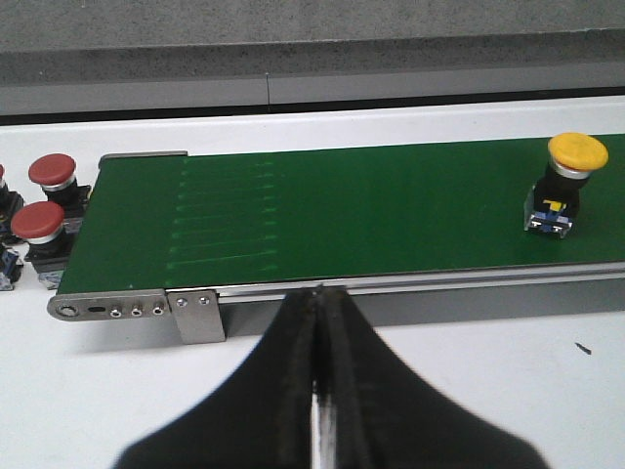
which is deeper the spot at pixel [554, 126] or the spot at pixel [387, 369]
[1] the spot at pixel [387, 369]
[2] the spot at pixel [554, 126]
2
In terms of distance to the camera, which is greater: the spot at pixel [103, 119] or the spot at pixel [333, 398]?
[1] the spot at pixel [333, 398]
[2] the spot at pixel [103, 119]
2
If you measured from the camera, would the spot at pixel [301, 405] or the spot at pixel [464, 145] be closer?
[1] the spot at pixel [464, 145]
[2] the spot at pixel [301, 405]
2
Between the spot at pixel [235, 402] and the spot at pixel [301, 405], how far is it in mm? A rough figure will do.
10 mm
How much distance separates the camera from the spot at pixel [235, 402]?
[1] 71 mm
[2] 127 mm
1
